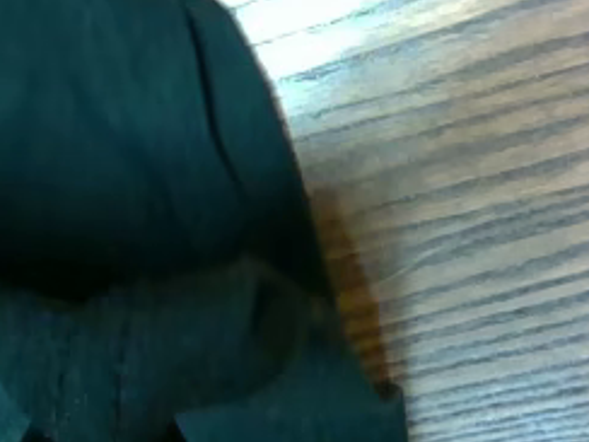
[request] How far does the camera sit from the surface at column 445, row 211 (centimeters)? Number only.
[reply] 18.1
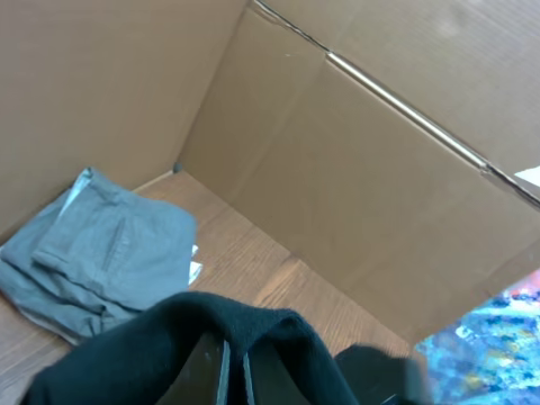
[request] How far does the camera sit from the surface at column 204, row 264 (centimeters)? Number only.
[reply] 79.6
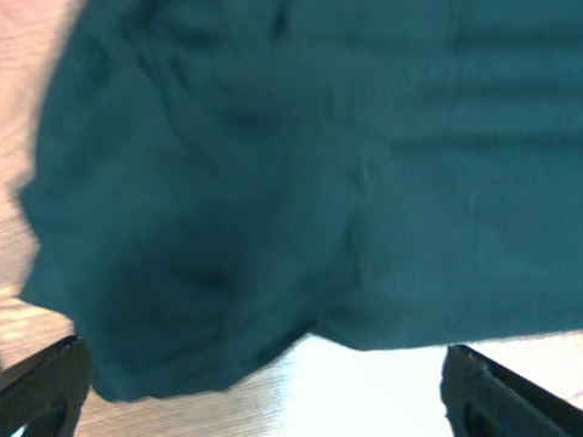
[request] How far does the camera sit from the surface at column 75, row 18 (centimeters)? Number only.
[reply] 22.1
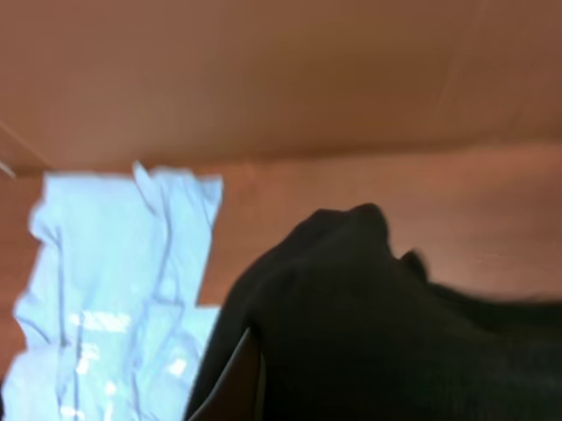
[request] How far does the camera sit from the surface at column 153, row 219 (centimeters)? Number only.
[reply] 62.0
